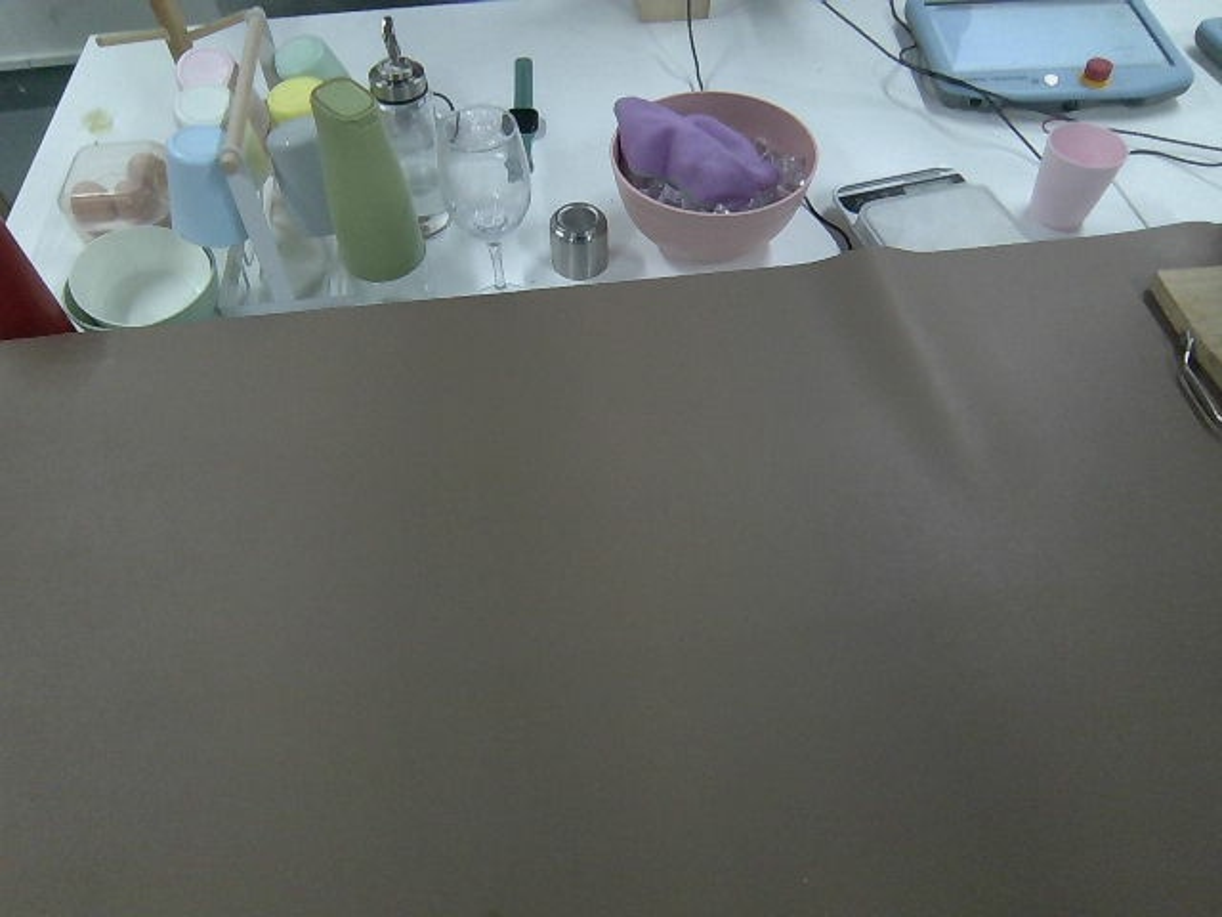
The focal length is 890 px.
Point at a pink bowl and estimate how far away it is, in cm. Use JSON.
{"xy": [684, 234], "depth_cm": 80.4}
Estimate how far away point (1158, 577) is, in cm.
56.0
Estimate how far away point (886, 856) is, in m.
0.465
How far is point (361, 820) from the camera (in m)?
0.480
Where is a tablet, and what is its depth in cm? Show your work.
Location: (1041, 56)
Endpoints: (921, 55), (1182, 55)
Size in pixels = 1182 - 921 = 261 px
Actual size ≈ 30.5 cm
Distance = focal length * actual size / size in pixels = 890 * 30.5 / 261 = 104.0 cm
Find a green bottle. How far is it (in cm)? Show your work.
Location: (371, 209)
Endpoints: (332, 79), (391, 279)
Size in pixels = sqrt((391 - 332)^2 + (279 - 79)^2) = 209 px
Actual size ≈ 15.8 cm
Distance = focal length * actual size / size in pixels = 890 * 15.8 / 209 = 67.3 cm
